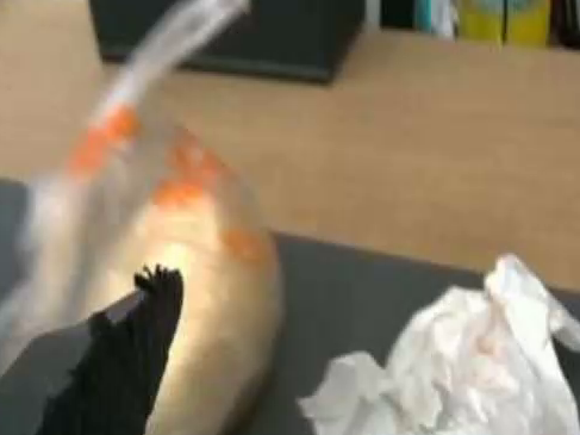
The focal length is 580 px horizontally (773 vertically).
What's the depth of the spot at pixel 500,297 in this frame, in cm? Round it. 22 centimeters.
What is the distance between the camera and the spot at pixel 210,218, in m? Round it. 0.21 meters.
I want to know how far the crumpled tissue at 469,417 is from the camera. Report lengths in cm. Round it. 20 centimeters.
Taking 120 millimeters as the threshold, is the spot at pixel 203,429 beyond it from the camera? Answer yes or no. Yes.
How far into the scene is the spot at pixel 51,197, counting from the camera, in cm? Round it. 23 centimeters.
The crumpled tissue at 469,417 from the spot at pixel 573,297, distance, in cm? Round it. 10 centimeters.
